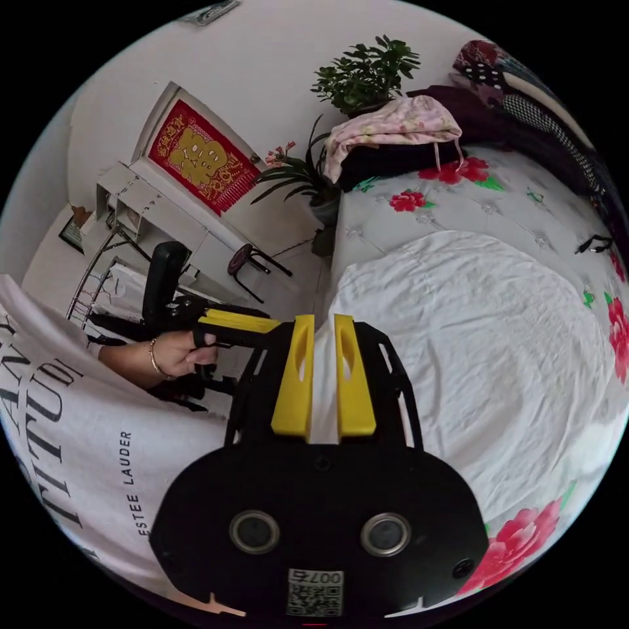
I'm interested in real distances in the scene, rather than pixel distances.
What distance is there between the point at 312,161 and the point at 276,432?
1689 millimetres

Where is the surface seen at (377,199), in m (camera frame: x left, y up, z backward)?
(-0.189, 0.379, -0.482)

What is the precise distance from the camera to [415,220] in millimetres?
379

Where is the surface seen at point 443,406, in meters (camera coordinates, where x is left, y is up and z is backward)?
(-0.188, -0.126, -0.216)

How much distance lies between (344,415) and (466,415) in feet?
0.862

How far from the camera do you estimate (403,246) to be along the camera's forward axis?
1.201ft

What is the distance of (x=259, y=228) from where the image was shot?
191.1 cm

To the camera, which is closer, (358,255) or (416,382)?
(416,382)

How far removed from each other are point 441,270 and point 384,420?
34.9cm

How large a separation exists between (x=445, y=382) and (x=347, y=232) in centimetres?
44.9

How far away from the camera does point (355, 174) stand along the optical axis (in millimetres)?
511

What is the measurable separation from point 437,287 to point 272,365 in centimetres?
33.1

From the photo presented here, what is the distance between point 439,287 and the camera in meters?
0.290

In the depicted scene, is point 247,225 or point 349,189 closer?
point 349,189

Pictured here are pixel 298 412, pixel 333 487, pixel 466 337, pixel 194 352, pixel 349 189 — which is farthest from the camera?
pixel 349 189

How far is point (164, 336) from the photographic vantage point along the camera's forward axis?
169 mm

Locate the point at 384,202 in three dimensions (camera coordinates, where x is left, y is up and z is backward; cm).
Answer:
(-20.3, 35.2, -46.0)

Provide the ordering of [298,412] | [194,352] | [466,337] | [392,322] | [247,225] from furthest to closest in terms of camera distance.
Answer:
[247,225]
[392,322]
[466,337]
[194,352]
[298,412]

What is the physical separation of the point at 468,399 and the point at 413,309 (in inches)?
6.94

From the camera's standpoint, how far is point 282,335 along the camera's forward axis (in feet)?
0.329

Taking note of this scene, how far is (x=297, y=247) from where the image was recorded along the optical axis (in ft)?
7.048

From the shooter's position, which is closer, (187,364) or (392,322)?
(187,364)

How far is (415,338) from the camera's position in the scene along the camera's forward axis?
282 mm
